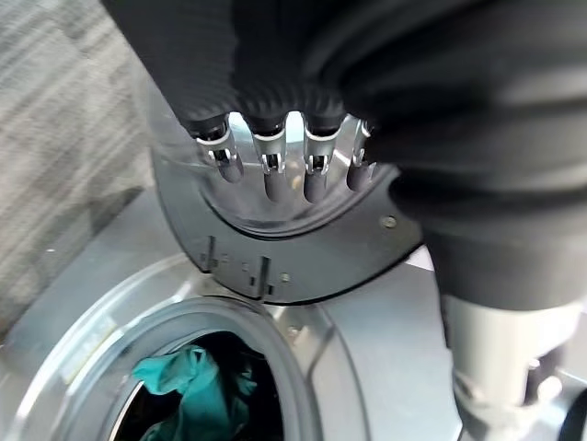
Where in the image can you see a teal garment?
(198, 387)

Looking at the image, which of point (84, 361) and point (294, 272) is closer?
point (294, 272)

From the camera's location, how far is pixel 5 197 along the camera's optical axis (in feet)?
1.529

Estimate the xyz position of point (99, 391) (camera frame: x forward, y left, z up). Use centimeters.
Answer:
(35.9, 24.8, -22.0)

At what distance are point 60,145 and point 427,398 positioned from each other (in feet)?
2.101

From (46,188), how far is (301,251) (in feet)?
1.641

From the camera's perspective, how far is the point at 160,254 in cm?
40.6

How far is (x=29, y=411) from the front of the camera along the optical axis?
1.101 ft

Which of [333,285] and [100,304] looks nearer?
[333,285]

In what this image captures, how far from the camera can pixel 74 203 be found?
543 millimetres

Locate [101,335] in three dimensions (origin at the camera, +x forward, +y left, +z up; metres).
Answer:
(0.374, 0.252, -0.152)

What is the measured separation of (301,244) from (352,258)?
0.055m

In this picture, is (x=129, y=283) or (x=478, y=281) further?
(x=129, y=283)

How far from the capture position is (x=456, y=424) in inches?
7.77

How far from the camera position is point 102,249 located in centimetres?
45.6

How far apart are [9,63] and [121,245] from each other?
1.023 ft

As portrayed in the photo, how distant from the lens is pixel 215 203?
34.2 centimetres

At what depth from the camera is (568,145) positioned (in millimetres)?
41
